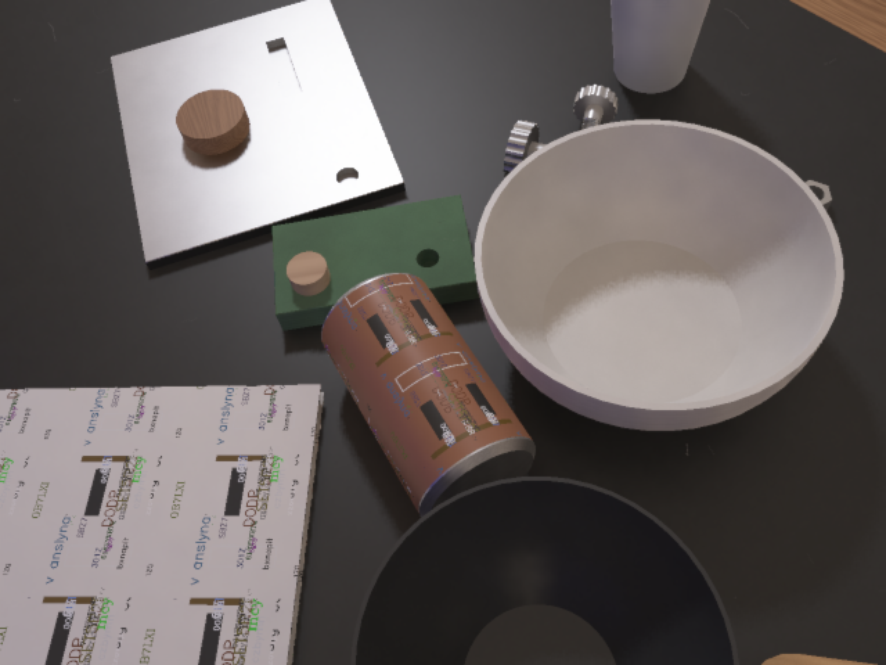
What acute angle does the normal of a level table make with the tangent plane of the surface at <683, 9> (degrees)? 7°
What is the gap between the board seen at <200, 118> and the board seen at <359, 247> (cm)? 1.1 centimetres
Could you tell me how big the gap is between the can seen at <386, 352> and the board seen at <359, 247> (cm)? 1.0 centimetres
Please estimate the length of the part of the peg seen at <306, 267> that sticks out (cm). 1.2 centimetres
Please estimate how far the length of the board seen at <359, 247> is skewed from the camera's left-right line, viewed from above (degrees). 8°
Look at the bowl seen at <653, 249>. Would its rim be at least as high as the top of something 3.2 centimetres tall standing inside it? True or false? true
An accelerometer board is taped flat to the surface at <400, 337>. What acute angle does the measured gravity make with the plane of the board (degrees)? 90°
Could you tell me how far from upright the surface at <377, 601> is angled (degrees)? 13°
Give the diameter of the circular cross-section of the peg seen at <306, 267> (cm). 2.4 centimetres
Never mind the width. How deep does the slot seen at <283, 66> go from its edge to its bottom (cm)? 0.7 centimetres
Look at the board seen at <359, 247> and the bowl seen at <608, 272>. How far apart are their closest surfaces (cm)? 1.9 centimetres
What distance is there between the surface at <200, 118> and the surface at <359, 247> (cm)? 16.2 centimetres
